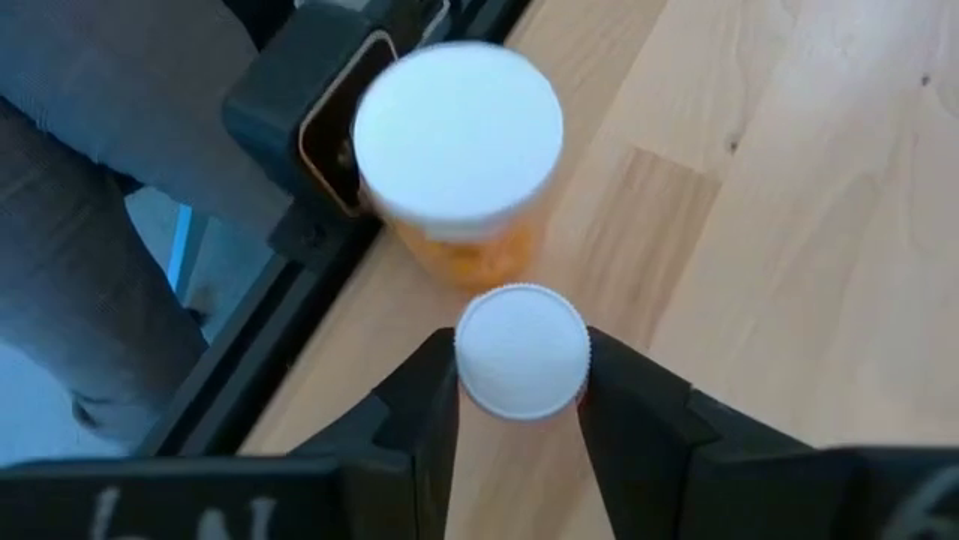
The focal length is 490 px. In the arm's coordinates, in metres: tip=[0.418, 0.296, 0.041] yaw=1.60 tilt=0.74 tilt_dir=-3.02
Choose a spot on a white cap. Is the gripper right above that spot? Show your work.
White cap: at (523, 348)
Spot straight below the gripper: (524, 347)
Gap right in the picture: about 0.000 m
Gap up in the picture: about -0.004 m
Picture right, in the arm's axes = (cos(yaw), sin(yaw)) = (cos(1.60), sin(1.60)) = (-0.029, 1.000)
Picture up, in the arm's axes = (-sin(yaw), cos(yaw)) = (-1.000, -0.029)
Move = gap right * picture right + gap up * picture up = 0.000 * (-0.029, 1.000) + (-0.004) * (-1.000, -0.029) = (0.004, 0.000) m
Goal = tip + move = (0.418, 0.296) + (0.004, 0.000) = (0.422, 0.296) m
Length of the move = sqrt(0.004^2 + 0.000^2) = 0.004 m
Lined up (within 0.02 m)? 0.004 < 0.02, so yes
